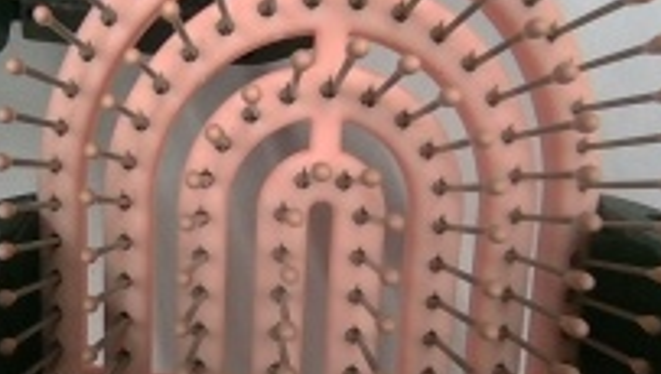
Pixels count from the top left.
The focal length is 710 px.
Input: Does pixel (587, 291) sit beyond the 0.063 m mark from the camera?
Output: yes
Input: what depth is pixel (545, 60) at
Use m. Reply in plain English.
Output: Depth: 0.085 m.
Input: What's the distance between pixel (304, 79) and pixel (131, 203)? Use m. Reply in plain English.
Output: Roughly 0.025 m.
